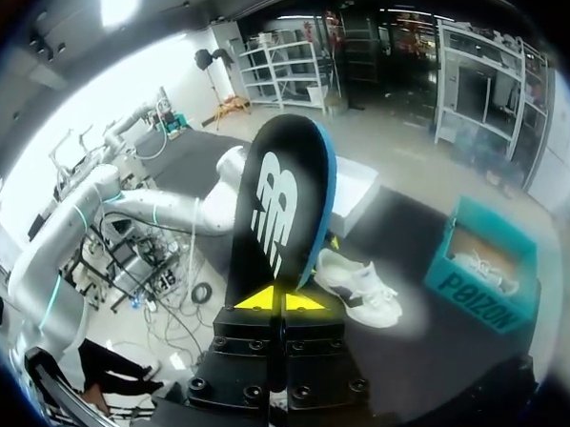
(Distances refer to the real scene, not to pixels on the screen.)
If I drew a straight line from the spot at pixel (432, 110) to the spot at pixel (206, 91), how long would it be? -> 4886 mm
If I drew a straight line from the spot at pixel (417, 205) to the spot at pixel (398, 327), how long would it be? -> 476 mm
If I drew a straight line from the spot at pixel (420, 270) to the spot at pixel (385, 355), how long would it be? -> 281 mm
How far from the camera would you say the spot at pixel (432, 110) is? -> 2757 mm
